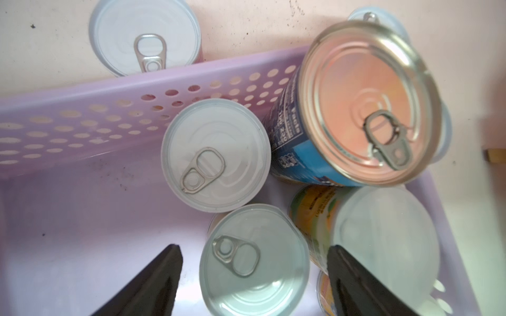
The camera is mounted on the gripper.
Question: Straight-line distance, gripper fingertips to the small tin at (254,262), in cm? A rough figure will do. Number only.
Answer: 3

